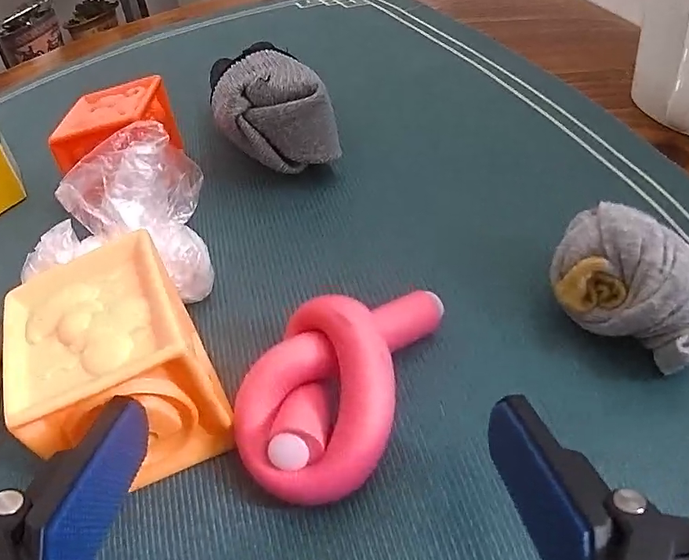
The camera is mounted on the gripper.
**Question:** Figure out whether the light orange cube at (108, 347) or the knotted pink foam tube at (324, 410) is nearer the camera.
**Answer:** light orange cube

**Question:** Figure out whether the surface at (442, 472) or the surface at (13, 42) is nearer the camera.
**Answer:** surface at (442, 472)

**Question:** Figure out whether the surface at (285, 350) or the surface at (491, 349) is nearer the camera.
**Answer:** surface at (285, 350)

